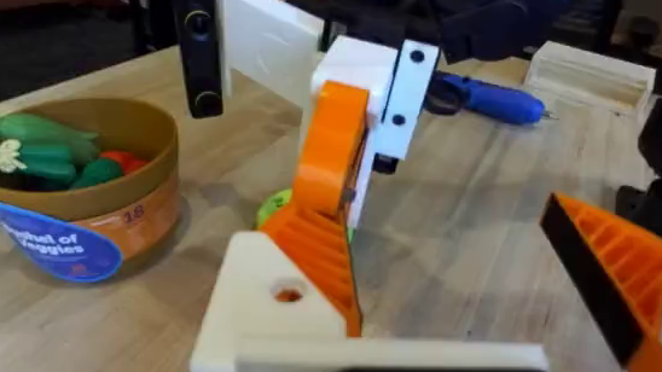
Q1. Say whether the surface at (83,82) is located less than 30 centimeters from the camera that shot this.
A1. No.

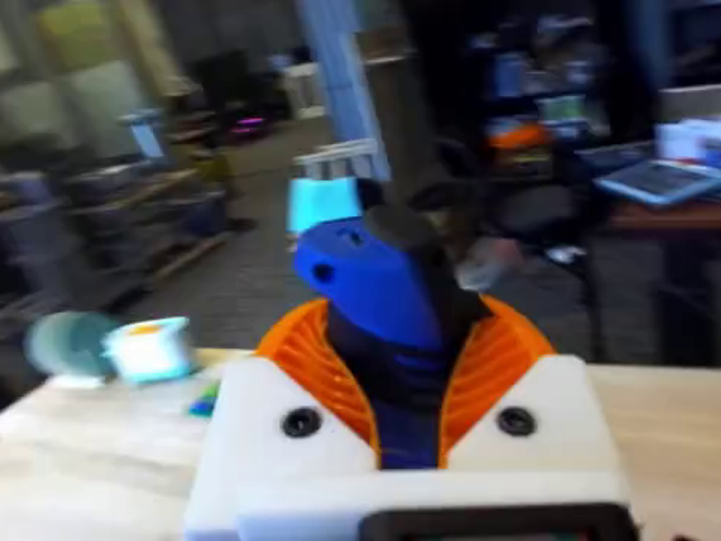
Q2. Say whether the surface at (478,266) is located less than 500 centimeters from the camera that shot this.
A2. Yes.

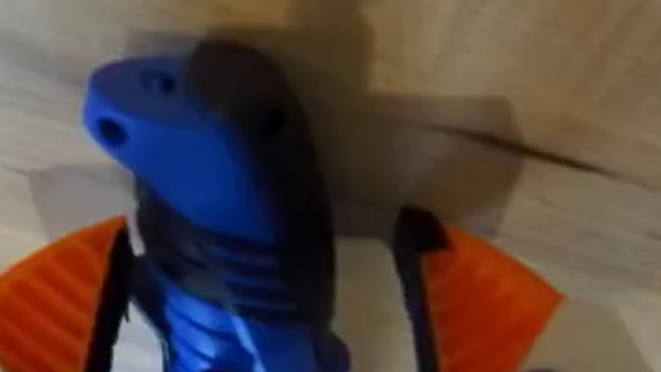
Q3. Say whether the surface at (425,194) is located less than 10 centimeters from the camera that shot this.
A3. No.

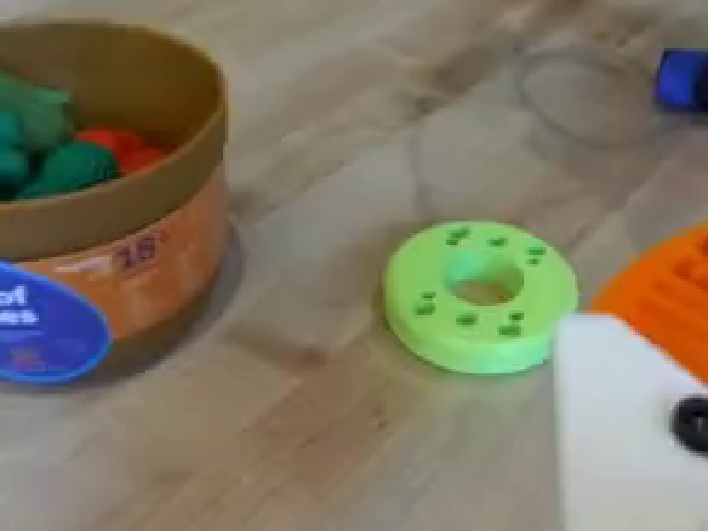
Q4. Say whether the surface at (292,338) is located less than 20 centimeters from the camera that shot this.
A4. No.

